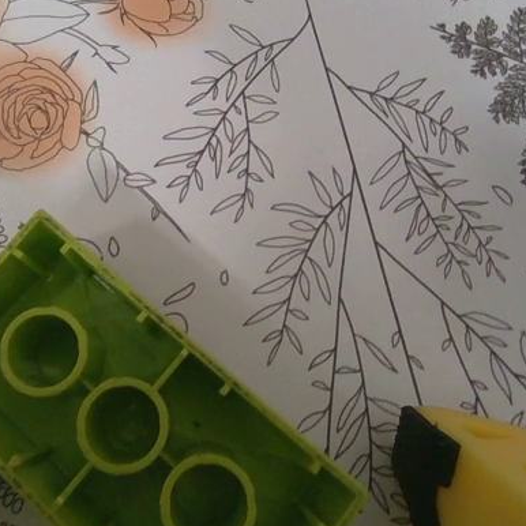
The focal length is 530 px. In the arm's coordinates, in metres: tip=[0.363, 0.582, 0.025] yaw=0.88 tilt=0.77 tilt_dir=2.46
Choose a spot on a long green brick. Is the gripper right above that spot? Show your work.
Long green brick: pixel (134, 416)
Where the gripper would land: (191, 435)
Offset right in the image ≈ -0.009 m
Offset up in the image ≈ 0.003 m
Image right, in the arm's axes = (cos(yaw), sin(yaw)) = (cos(0.88), sin(0.88)) = (0.637, 0.771)
Image up, in the arm's axes = (-sin(yaw), cos(yaw)) = (-0.771, 0.637)
Move = offset right × image right + offset up × image up = -0.009 × (0.637, 0.771) + 0.003 × (-0.771, 0.637) = (-0.008, -0.005) m
New position = tip + move = (0.363, 0.582) + (-0.008, -0.005) = (0.355, 0.577) m
Length of the move = √((-0.008)² + (-0.005)²) = 0.009 m
Lined up (within 0.02 m)? 0.009 < 0.02, so yes
